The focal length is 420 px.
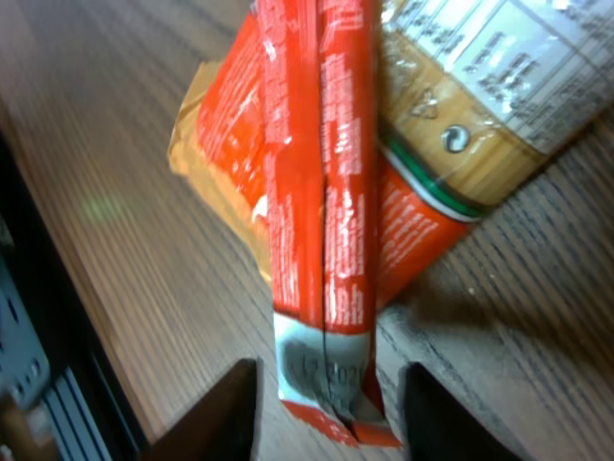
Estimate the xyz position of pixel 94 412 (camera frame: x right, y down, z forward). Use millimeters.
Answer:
(-114, 98, 229)

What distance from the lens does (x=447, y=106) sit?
0.257 ft

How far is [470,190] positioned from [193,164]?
9.0 centimetres

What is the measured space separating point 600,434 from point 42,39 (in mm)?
301

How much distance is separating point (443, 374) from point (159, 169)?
0.144 meters

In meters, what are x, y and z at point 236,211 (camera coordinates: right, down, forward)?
(-0.020, -0.005, 0.119)

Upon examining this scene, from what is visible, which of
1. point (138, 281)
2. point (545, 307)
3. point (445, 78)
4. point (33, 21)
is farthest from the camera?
point (33, 21)

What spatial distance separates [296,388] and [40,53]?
0.245 meters

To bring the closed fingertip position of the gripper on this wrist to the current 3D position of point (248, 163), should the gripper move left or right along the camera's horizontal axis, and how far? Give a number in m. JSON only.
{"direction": "left", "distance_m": 0.021}

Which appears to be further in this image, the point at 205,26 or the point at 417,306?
the point at 205,26

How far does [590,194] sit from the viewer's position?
90 millimetres

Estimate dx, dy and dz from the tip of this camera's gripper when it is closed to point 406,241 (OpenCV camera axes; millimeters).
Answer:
(16, -32, -4)

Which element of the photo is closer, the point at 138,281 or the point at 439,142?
the point at 439,142

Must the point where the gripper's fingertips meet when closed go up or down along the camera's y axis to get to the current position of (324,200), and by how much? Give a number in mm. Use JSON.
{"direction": "up", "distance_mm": 41}

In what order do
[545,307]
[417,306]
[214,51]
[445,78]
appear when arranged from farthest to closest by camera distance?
1. [214,51]
2. [417,306]
3. [545,307]
4. [445,78]

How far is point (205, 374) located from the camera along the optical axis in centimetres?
19.1

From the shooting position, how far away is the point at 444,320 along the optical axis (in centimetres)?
11.6

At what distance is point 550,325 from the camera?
99 mm

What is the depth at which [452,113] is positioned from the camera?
0.257ft

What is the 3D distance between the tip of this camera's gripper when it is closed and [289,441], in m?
0.084

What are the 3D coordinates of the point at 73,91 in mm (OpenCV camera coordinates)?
(-122, -73, 224)

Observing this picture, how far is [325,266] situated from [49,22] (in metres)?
0.232

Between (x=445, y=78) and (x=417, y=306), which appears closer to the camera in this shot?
(x=445, y=78)

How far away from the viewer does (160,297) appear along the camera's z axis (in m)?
0.203

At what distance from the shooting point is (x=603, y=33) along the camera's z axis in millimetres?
63

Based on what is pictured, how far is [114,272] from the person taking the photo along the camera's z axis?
0.226 m

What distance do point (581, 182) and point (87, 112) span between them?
222mm
